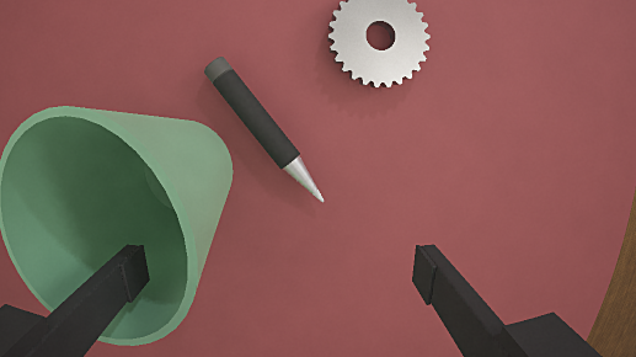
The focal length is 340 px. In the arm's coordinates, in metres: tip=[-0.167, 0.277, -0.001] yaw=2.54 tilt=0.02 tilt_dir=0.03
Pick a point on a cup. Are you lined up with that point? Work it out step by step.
Cup: pixel (112, 204)
Spot straight below the gripper: (287, 205)
Error right in the image ~ -0.090 m
Error up in the image ~ 0.011 m
Image right, in the arm's axes = (cos(yaw), sin(yaw)) = (cos(2.54), sin(2.54)) = (-0.824, 0.566)
Image up, in the arm's axes = (-sin(yaw), cos(yaw)) = (-0.566, -0.824)
Move = error right * image right + error up * image up = -0.090 * (-0.824, 0.566) + 0.011 * (-0.566, -0.824) = (0.068, -0.060) m
Target = tip + move = (-0.167, 0.277) + (0.068, -0.060) = (-0.099, 0.217) m
Length of the move = sqrt(0.068**2 + (-0.060)**2) = 0.091 m
Lined up (within 0.02 m)? 0.091 >= 0.02, so no
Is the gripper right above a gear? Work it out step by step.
Gear: pixel (399, 32)
Spot straight below the gripper: (287, 205)
Error right in the image ~ 0.063 m
Error up in the image ~ 0.099 m
Image right, in the arm's axes = (cos(yaw), sin(yaw)) = (cos(2.54), sin(2.54)) = (-0.824, 0.566)
Image up, in the arm's axes = (-sin(yaw), cos(yaw)) = (-0.566, -0.824)
Move = error right * image right + error up * image up = 0.063 * (-0.824, 0.566) + 0.099 * (-0.566, -0.824) = (-0.108, -0.046) m
Target = tip + move = (-0.167, 0.277) + (-0.108, -0.046) = (-0.275, 0.231) m
Length of the move = sqrt((-0.108)**2 + (-0.046)**2) = 0.117 m
Lined up (within 0.02 m)? 0.117 >= 0.02, so no
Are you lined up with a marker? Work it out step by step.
Marker: pixel (260, 122)
Spot straight below the gripper: (287, 205)
Error right in the image ~ -0.012 m
Error up in the image ~ 0.050 m
Image right, in the arm's axes = (cos(yaw), sin(yaw)) = (cos(2.54), sin(2.54)) = (-0.824, 0.566)
Image up, in the arm's axes = (-sin(yaw), cos(yaw)) = (-0.566, -0.824)
Move = error right * image right + error up * image up = -0.012 * (-0.824, 0.566) + 0.050 * (-0.566, -0.824) = (-0.018, -0.048) m
Target = tip + move = (-0.167, 0.277) + (-0.018, -0.048) = (-0.185, 0.229) m
Length of the move = sqrt((-0.018)**2 + (-0.048)**2) = 0.051 m
Lined up (within 0.02 m)? 0.051 >= 0.02, so no
